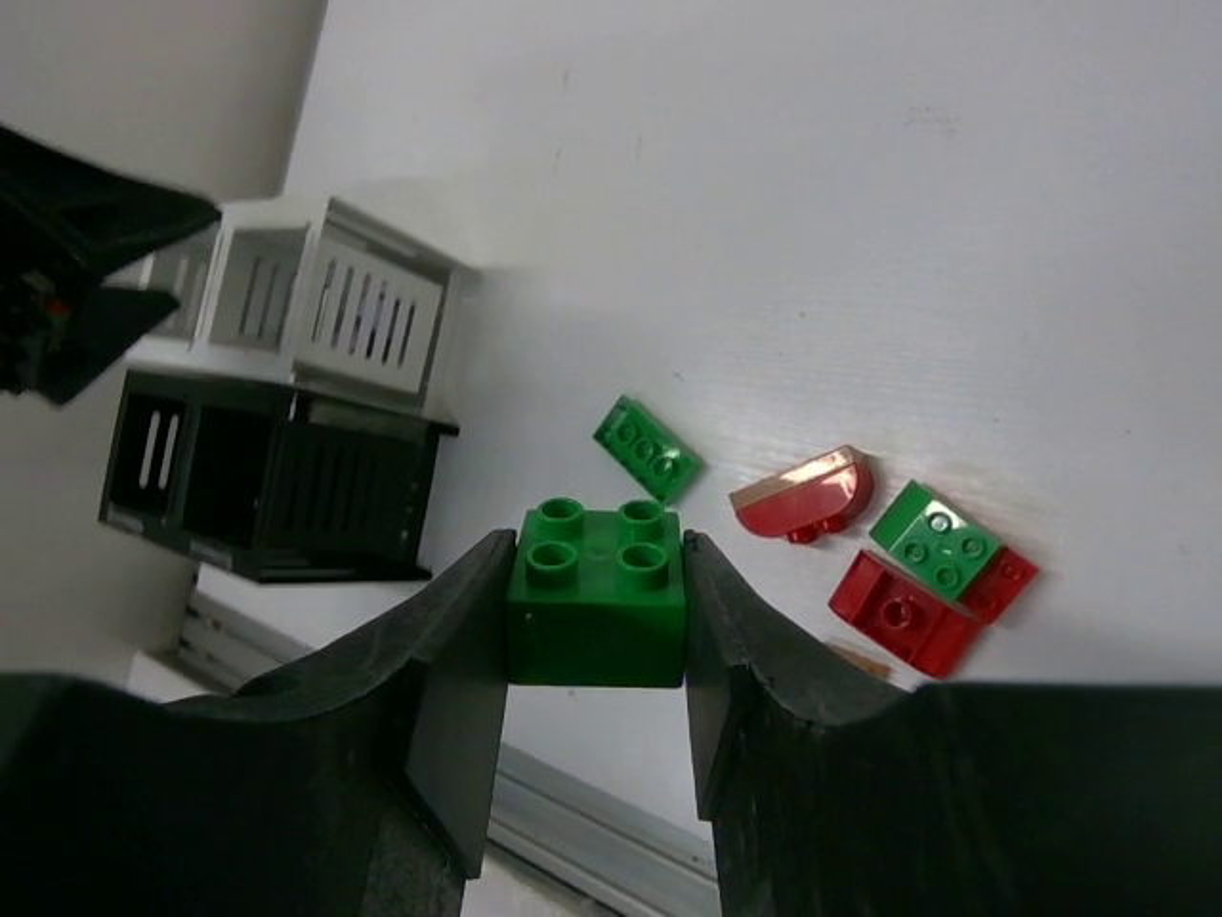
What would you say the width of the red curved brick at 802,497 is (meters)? About 0.036 meters across.
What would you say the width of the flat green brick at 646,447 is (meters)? About 0.034 meters across.
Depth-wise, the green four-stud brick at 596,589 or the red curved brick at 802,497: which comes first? The green four-stud brick is the nearer one.
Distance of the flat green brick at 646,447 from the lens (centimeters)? 42.6 centimeters.
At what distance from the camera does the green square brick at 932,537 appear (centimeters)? I'd estimate 31.3 centimeters.
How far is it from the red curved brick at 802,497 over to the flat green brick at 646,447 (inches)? About 4.2 inches apart.
